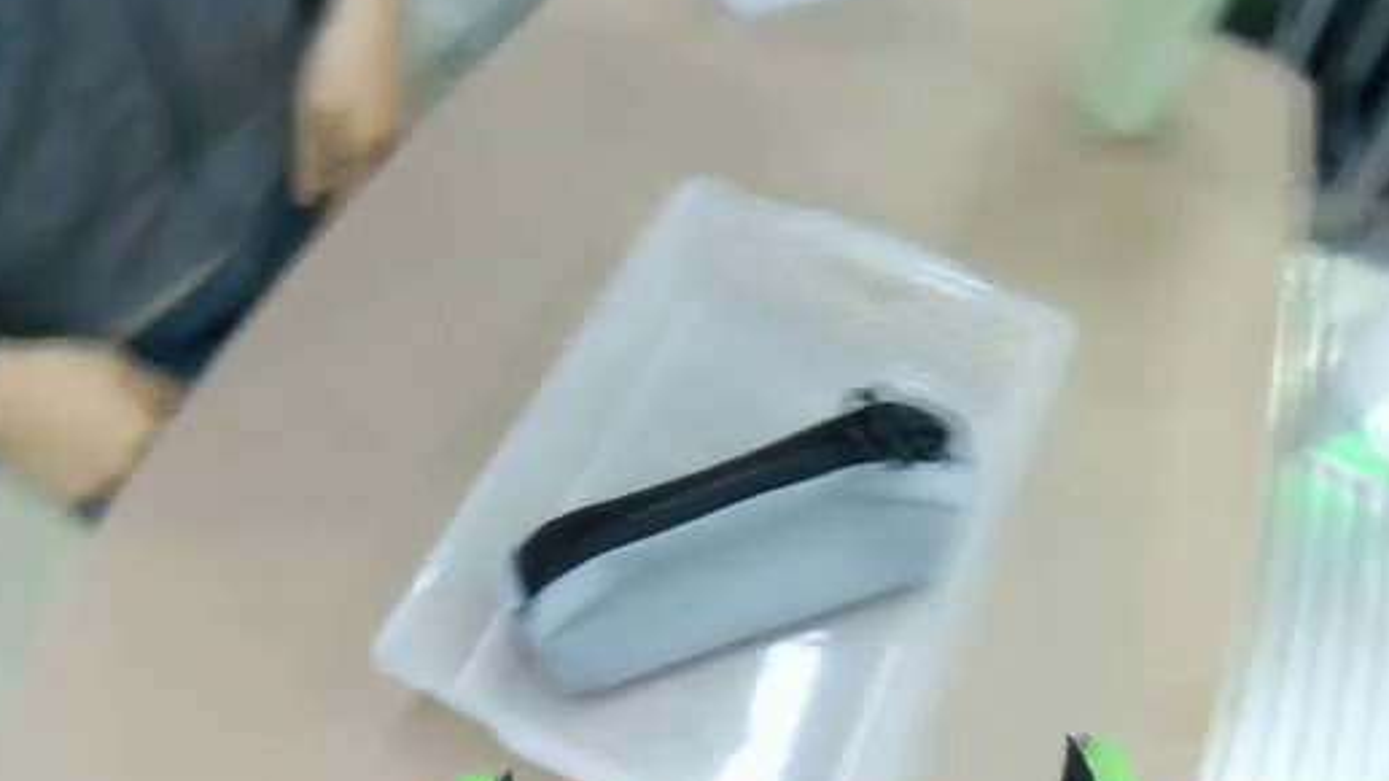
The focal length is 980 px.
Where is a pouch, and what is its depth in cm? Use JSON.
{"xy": [835, 515], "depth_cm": 41.2}
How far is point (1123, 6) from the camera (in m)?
0.558
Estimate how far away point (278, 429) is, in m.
0.503
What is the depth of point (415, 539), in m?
0.478
